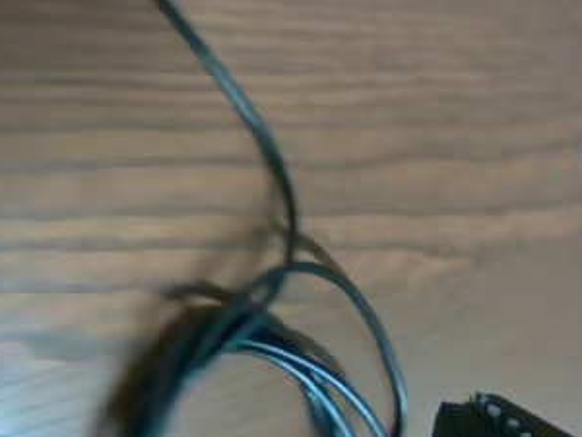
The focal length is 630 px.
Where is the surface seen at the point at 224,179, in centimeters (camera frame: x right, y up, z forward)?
(-2.5, 1.4, 22.7)

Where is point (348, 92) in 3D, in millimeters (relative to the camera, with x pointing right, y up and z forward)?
(22, 51, 263)

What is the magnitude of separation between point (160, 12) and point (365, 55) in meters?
0.10

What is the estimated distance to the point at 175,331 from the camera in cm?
21.7

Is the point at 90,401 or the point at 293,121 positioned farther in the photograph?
the point at 293,121

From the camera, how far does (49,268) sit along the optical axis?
0.19 meters

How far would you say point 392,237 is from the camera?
0.928 ft

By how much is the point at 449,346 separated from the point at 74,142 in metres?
0.20

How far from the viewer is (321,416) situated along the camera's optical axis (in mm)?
254

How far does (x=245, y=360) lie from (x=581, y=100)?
0.794 ft

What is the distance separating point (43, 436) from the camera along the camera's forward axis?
0.19 metres

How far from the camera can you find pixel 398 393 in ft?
0.94

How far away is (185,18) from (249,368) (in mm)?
129

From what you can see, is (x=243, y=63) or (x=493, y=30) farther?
(x=493, y=30)

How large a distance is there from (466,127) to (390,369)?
0.12 meters

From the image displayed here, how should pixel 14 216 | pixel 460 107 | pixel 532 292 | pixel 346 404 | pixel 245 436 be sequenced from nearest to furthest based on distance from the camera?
pixel 14 216
pixel 245 436
pixel 346 404
pixel 460 107
pixel 532 292

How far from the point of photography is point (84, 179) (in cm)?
19.3

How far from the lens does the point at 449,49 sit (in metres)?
0.30

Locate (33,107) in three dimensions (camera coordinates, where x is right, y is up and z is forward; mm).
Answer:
(-78, 34, 181)

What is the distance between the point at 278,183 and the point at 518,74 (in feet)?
0.51

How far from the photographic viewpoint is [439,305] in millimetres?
304

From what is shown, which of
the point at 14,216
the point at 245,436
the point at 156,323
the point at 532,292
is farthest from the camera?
the point at 532,292

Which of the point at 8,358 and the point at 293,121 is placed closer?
the point at 8,358
